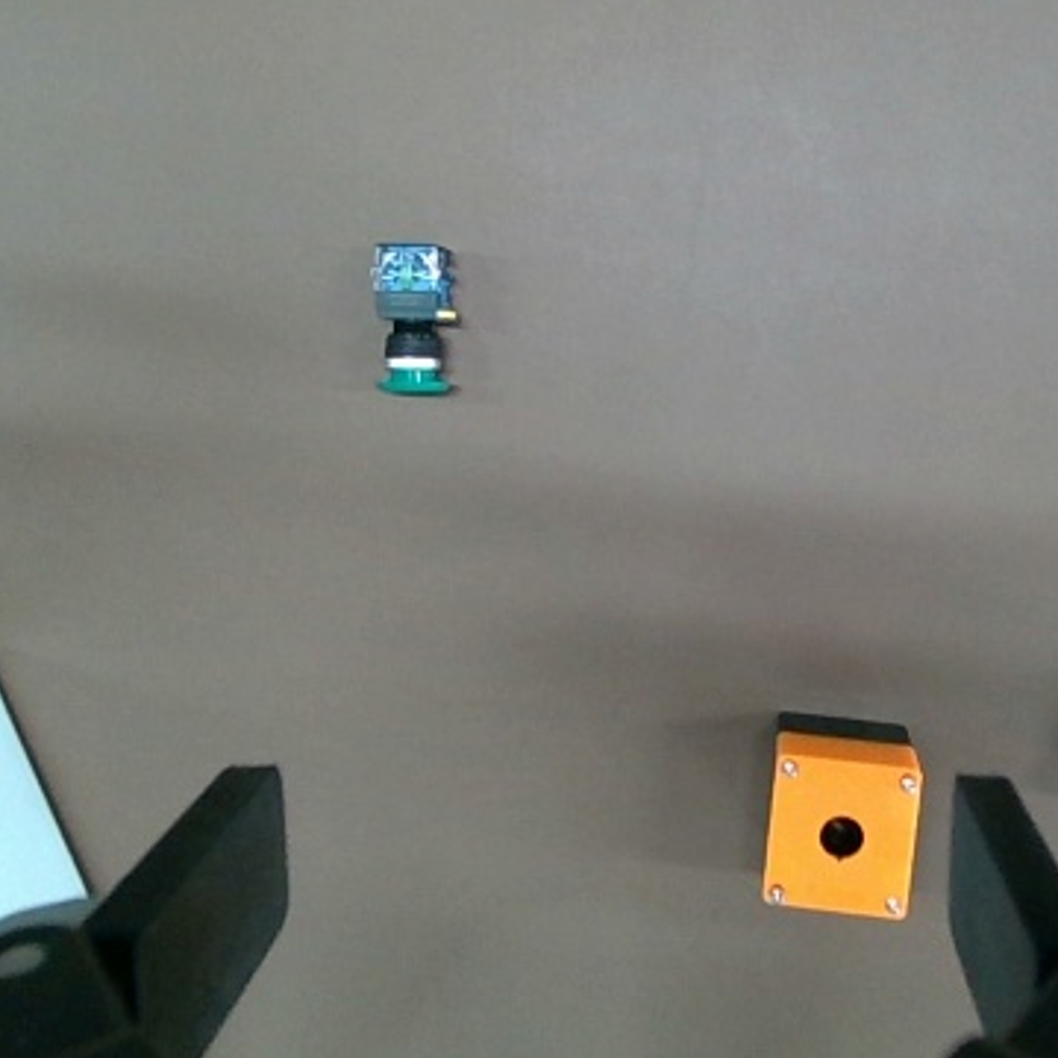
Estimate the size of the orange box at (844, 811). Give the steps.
True size: about 9.4 cm
Edge pixels: (835, 911), (853, 720)
Apparent size = sqrt((853 - 835)^2 + (911 - 720)^2) = 192 px
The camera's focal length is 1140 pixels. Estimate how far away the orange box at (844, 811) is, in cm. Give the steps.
Depth = focal length * true size / apparent size = 1140 * 9.4 / 192 = 55.8 cm
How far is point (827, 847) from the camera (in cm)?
57.0
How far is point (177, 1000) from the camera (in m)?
0.119
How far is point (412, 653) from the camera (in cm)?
63.2
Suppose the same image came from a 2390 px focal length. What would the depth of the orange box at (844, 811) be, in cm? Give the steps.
Depth = focal length * true size / apparent size = 2390 * 9.4 / 192 = 117.0 cm
